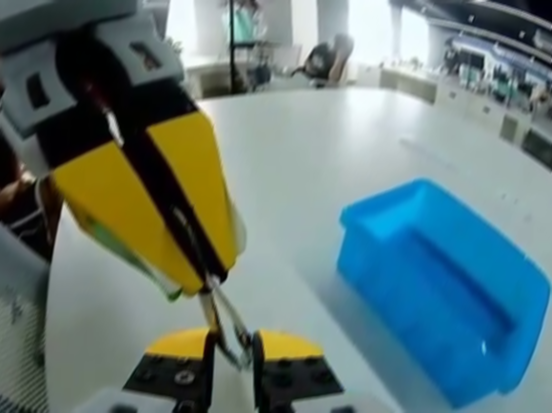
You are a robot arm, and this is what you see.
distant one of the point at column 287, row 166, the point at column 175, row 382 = The point at column 287, row 166.
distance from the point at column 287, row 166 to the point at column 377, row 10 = 506 centimetres.
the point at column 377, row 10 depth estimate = 352 centimetres.
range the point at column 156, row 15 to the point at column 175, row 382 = 89 centimetres.
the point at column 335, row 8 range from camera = 323 centimetres.
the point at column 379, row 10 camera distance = 353 centimetres.
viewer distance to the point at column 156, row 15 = 59 centimetres.
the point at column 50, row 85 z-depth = 6 centimetres.
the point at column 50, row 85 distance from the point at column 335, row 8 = 455 centimetres.
